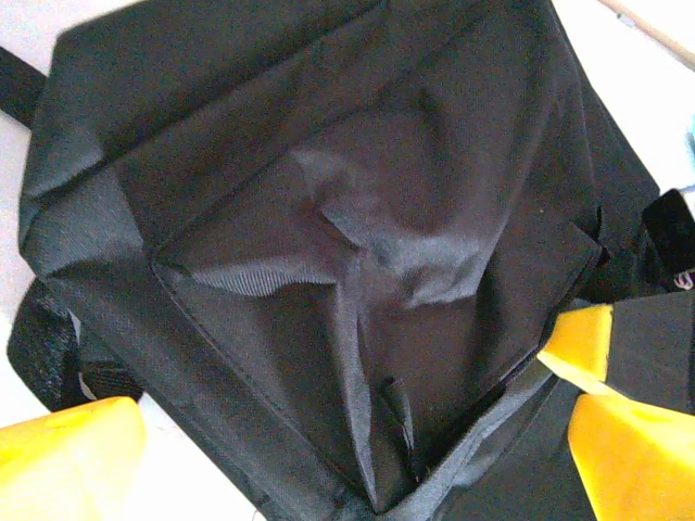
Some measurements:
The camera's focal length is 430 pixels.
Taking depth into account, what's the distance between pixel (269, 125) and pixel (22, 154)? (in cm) 11.3 cm or so.
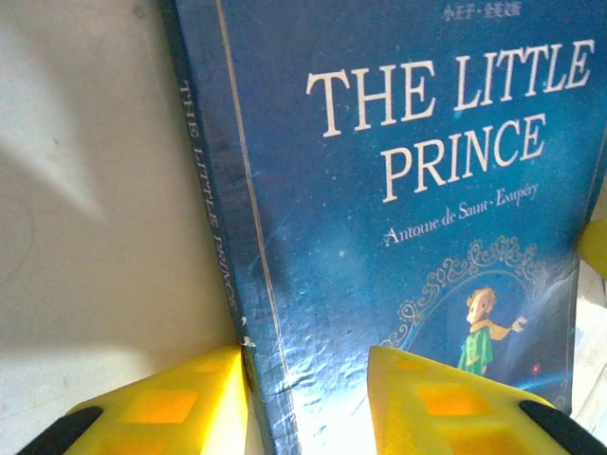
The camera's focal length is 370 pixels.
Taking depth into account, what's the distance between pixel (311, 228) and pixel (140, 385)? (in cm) 4.6 cm or so.
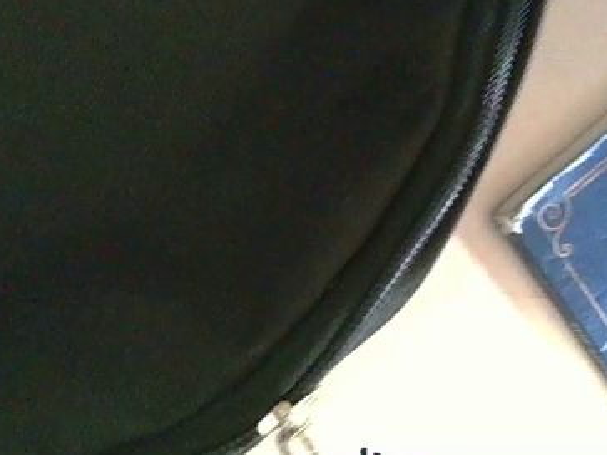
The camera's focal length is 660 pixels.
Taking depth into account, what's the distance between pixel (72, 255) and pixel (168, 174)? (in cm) 3.0 cm or so.
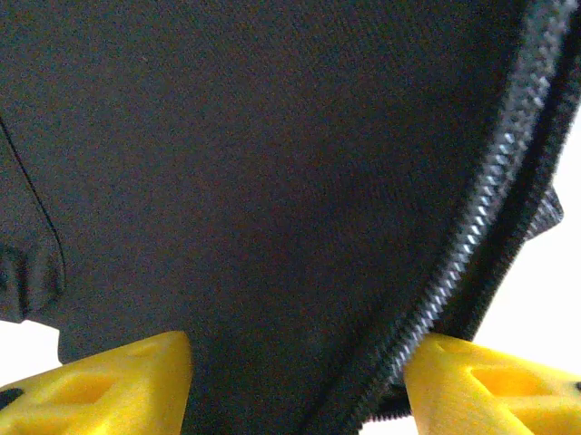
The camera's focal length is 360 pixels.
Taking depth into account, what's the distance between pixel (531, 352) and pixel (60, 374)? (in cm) 16.2 cm or so.
